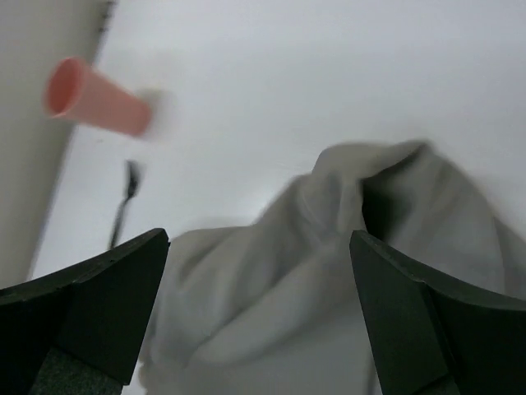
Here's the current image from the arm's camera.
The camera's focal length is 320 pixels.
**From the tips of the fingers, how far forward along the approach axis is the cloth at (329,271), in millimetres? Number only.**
65

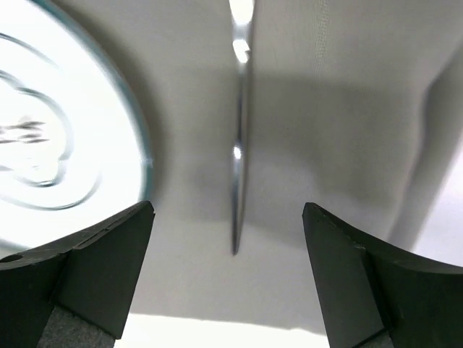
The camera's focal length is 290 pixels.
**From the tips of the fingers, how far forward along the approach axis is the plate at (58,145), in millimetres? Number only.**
44

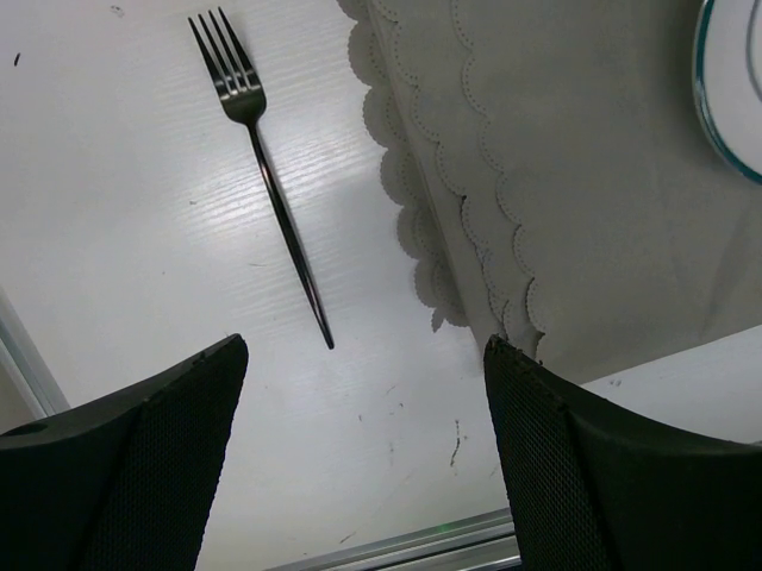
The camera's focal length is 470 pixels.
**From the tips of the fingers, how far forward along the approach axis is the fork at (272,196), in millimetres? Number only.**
150

